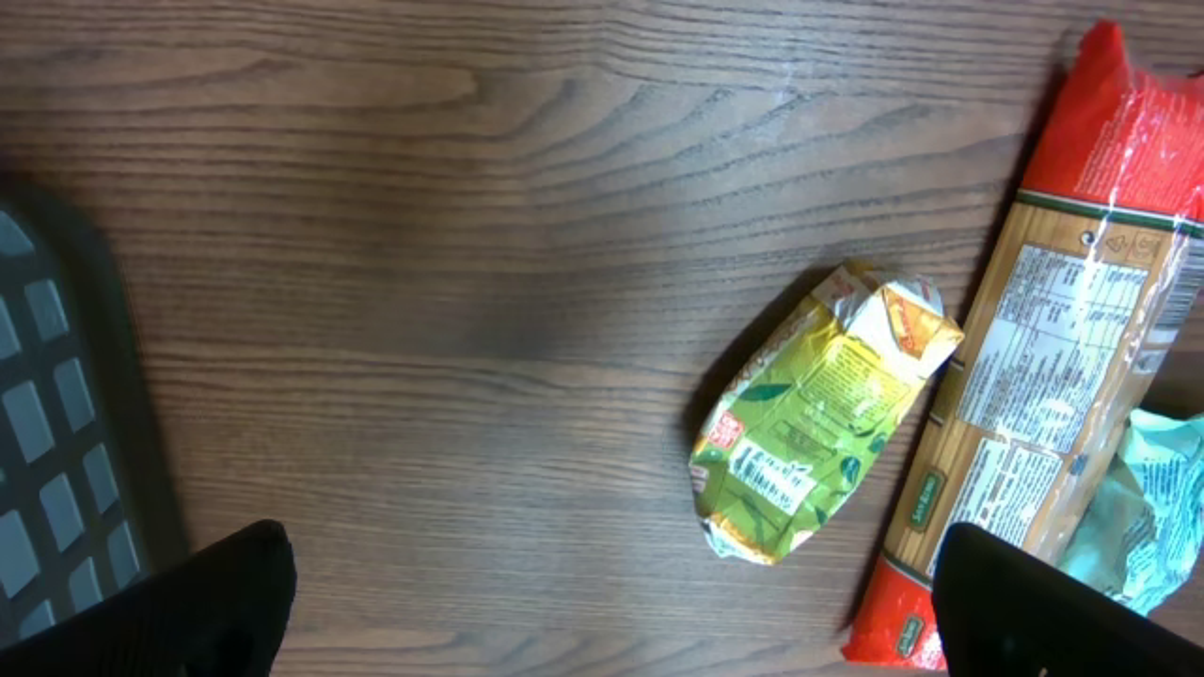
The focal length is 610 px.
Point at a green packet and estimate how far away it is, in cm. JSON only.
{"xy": [823, 414], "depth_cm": 24.6}
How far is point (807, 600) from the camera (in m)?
0.335
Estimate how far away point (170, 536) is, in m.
0.297
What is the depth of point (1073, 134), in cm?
23.3
